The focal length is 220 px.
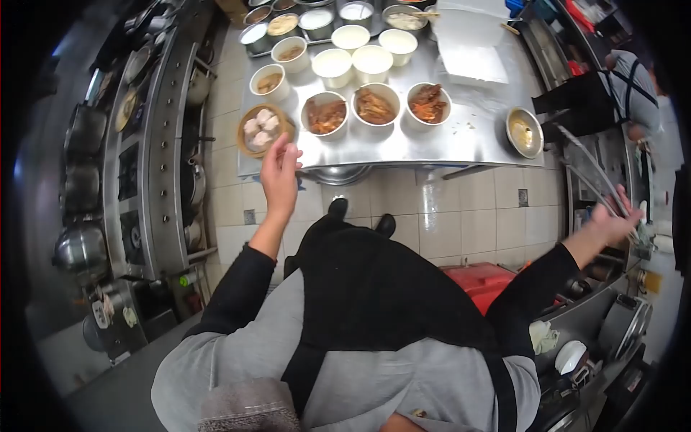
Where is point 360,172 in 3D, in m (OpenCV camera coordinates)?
(0.038, -0.245, 1.113)

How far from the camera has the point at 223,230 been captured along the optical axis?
1.567 metres

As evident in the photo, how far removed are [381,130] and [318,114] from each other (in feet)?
0.537

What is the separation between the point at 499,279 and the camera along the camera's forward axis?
38.20 inches

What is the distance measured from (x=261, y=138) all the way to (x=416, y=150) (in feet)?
1.260

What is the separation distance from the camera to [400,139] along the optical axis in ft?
1.733

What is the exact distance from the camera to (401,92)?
1.664 feet

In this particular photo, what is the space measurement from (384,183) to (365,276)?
1.106 m

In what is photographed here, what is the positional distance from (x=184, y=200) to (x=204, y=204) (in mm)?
357

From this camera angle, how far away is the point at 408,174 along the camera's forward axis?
1361 mm

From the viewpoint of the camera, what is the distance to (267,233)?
0.363m

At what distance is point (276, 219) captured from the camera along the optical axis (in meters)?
0.366

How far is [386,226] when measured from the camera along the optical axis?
138.2cm

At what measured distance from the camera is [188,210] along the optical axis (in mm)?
1222

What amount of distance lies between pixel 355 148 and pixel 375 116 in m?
0.104

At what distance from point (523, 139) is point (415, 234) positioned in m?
0.976

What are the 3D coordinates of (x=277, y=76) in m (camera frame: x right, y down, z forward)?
(-0.212, -0.404, 0.501)

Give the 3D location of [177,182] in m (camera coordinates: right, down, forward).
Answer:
(-1.092, -0.237, 1.044)
